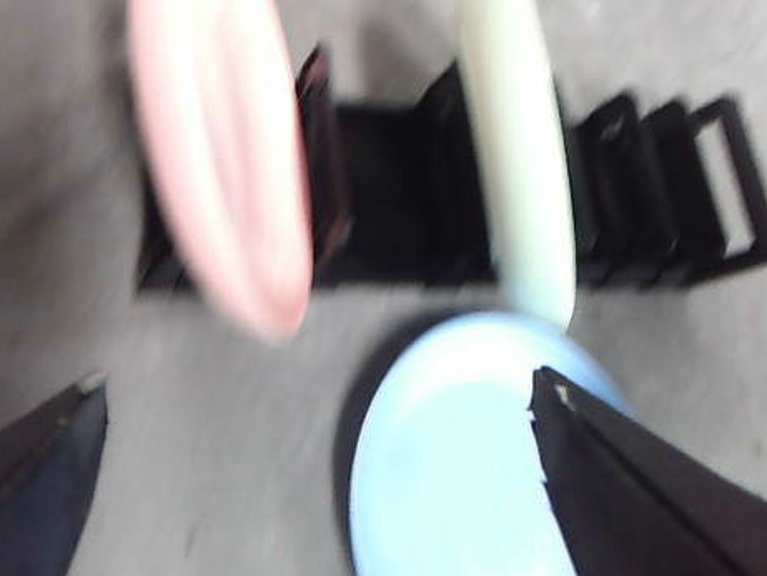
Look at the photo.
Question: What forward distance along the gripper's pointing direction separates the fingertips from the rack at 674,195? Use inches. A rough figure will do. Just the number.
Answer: 14

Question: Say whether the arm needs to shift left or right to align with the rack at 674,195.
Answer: right

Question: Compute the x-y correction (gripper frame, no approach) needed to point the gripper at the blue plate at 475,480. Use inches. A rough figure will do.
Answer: right 3, then down 8

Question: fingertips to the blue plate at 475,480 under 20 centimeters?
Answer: no

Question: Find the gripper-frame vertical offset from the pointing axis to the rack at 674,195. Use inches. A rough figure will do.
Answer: down 4

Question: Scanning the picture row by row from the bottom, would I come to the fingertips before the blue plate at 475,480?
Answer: no

